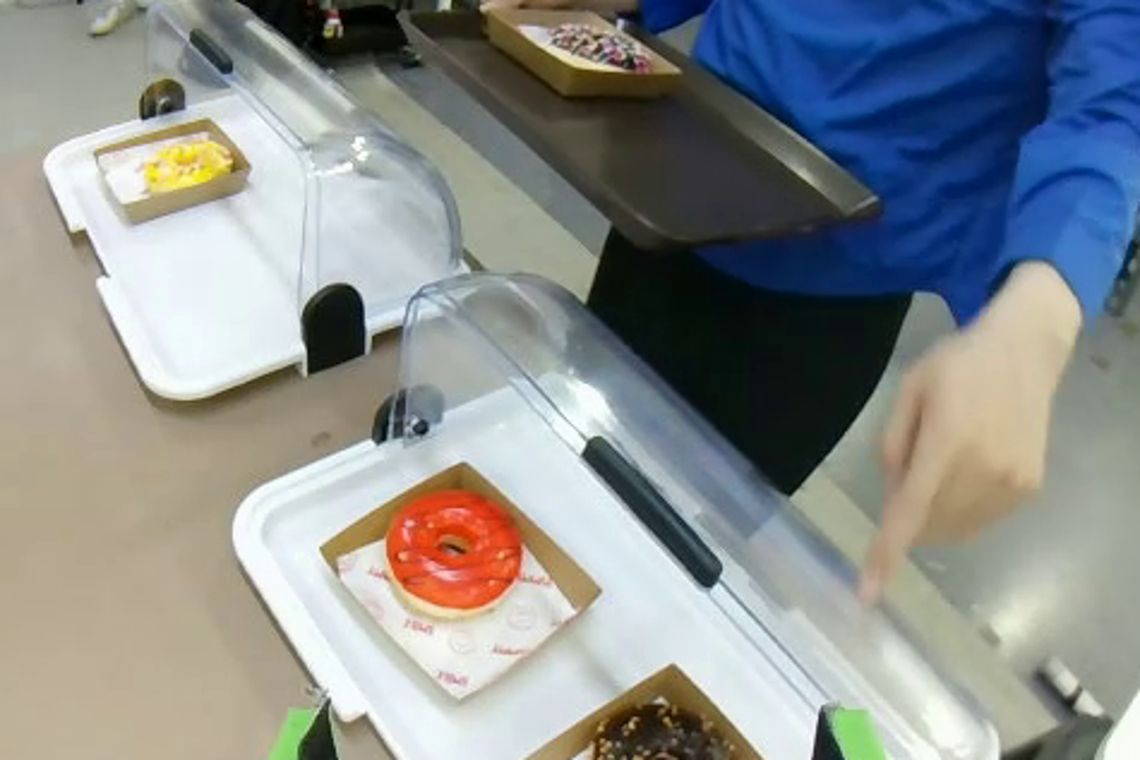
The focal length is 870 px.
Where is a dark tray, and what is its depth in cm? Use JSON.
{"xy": [692, 169], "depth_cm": 61.0}
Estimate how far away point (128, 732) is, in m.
0.477
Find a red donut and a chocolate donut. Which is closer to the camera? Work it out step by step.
Red donut: pixel (452, 543), depth ≈ 57.0 cm
Chocolate donut: pixel (656, 739), depth ≈ 50.3 cm
Comparison: 50.3 < 57.0
Closer to the camera: chocolate donut
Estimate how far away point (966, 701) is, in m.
0.401
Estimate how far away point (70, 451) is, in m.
0.594
